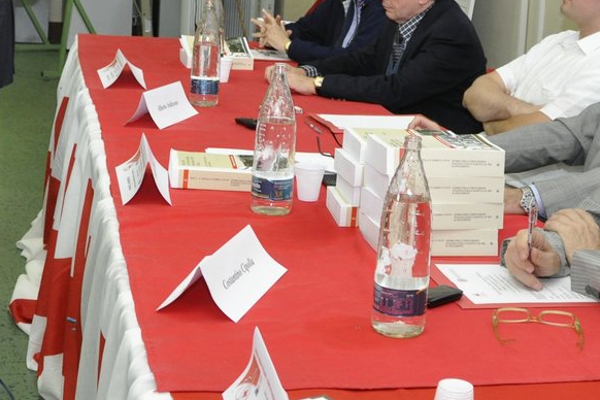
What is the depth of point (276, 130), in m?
2.307
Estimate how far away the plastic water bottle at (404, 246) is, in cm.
172.6
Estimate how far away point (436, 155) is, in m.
2.057
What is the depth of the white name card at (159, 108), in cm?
300.6
